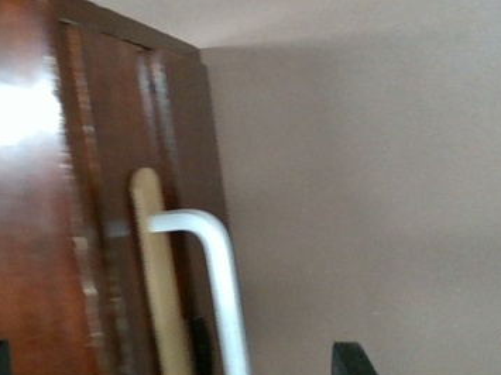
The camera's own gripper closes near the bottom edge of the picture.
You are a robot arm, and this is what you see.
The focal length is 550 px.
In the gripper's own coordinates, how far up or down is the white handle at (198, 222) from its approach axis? up by 1.3 inches
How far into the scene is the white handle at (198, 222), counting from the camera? 9.0 inches
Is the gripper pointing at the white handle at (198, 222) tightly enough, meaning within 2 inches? yes
